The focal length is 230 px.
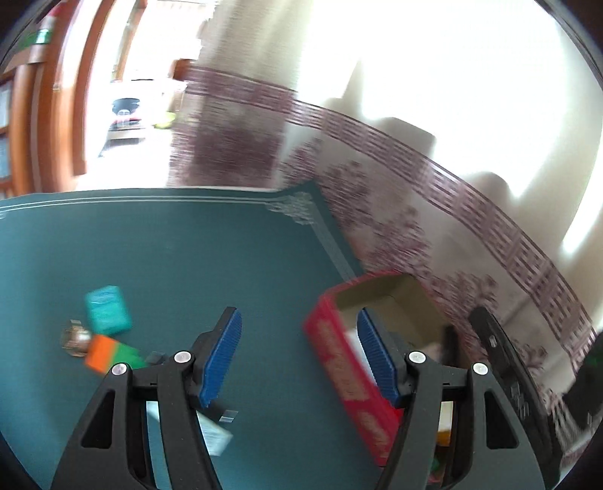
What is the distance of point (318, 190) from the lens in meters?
0.45

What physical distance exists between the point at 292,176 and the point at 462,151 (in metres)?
0.34

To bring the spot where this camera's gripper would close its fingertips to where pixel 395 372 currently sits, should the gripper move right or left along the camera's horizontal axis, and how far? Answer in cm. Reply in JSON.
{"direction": "right", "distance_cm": 3.3}

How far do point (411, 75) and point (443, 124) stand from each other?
0.10 meters

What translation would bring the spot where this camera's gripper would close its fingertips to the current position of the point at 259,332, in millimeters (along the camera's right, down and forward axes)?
(-41, 51, 103)

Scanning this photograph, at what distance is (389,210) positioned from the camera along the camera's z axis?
336 mm

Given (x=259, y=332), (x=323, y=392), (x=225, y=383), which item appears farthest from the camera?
(x=259, y=332)

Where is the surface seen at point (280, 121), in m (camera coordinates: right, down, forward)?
(-0.031, -0.241, 0.378)

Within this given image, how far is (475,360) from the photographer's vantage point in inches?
8.66

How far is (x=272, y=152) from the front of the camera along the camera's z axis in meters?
0.42

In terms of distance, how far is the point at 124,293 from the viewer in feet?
0.65

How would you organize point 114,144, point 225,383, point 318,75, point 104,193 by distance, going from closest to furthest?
point 225,383 → point 104,193 → point 318,75 → point 114,144

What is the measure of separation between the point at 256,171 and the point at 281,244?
181 mm

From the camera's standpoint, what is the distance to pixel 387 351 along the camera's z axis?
7.5 cm

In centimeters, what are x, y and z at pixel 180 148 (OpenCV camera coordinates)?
(-20.5, -18.0, 33.8)

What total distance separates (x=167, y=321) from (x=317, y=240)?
0.27 metres

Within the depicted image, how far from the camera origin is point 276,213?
1.349ft

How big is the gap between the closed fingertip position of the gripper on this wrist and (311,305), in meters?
0.16

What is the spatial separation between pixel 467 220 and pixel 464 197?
3.1cm

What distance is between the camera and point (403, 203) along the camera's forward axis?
29.7 cm

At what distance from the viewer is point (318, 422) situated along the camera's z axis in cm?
17.7

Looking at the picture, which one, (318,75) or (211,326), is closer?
(211,326)

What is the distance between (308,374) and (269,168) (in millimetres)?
379

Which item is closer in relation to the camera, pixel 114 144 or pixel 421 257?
pixel 421 257

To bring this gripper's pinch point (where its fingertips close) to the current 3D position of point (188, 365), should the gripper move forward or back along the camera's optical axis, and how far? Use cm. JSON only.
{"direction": "back", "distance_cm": 6.4}

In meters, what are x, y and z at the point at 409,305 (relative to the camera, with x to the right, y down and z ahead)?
(0.172, 0.082, 0.321)

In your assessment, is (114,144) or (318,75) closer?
(318,75)
